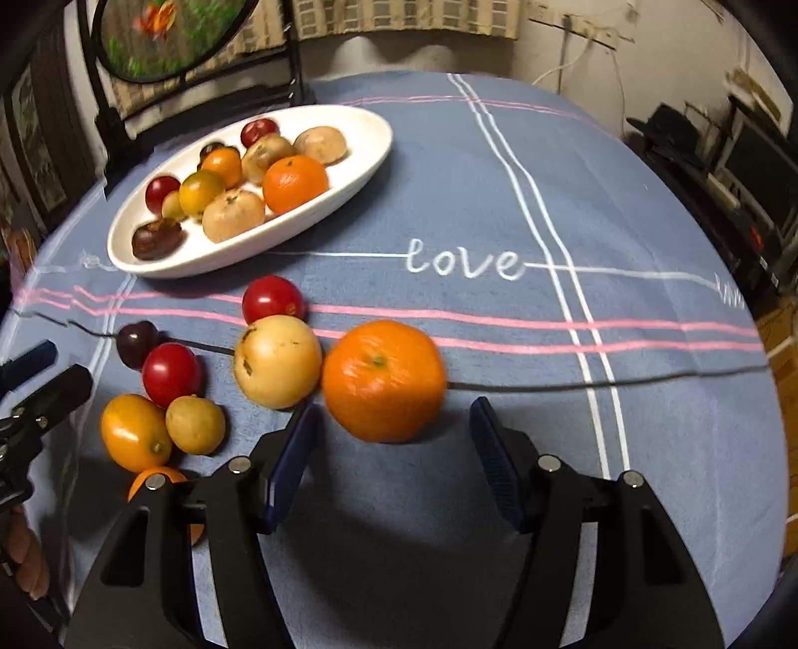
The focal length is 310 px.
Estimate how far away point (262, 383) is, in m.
0.10
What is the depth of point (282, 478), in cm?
7.5
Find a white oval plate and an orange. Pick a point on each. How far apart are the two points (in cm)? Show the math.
White oval plate: pixel (367, 134), depth ≈ 22.4 cm
Orange: pixel (383, 377), depth ≈ 9.5 cm
Gap in the image plane ≈ 18.1 cm
Depth gap = 22.4 - 9.5 = 12.9 cm
Distance = √(gap in the image plane² + depth gap²) = √(18.1² + 12.9²) = 22.2 cm
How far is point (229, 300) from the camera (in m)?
0.16
